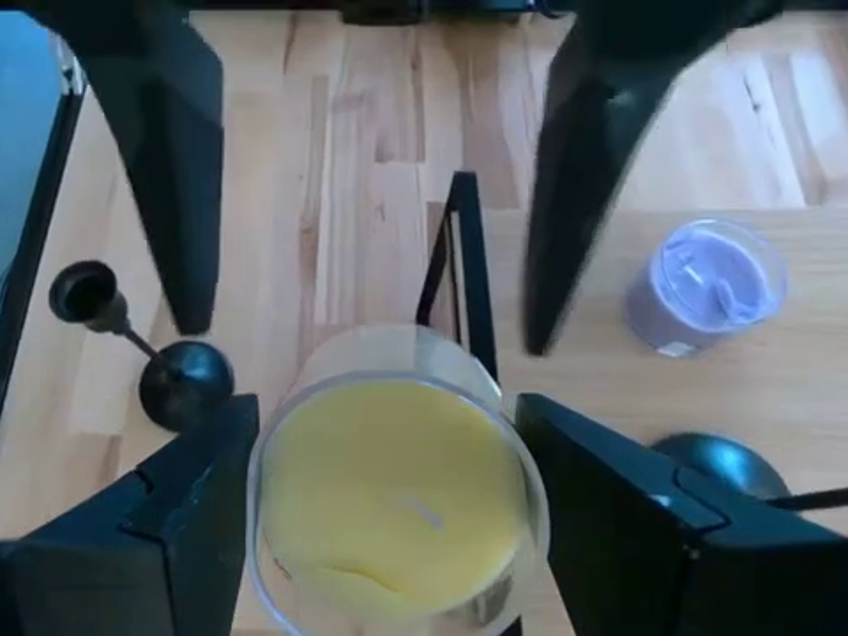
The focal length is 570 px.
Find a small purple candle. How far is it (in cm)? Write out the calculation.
Pixel: (709, 285)
Endpoints: (675, 232), (726, 335)
Size in the image = sqrt((726 - 675)^2 + (335 - 232)^2) = 115 px
True size ≈ 5.0 cm
Depth = focal length * true size / size in the image = 570 * 5.0 / 115 = 24.8 cm
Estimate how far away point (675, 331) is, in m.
0.25
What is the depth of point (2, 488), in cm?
39.9
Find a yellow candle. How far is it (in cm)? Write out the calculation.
Pixel: (391, 504)
Endpoints: (262, 513), (524, 485)
Size in the image = sqrt((524 - 262)^2 + (513 - 485)^2) = 263 px
True size ≈ 4.2 cm
Depth = focal length * true size / size in the image = 570 * 4.2 / 263 = 9.1 cm
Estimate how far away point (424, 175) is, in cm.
48.6
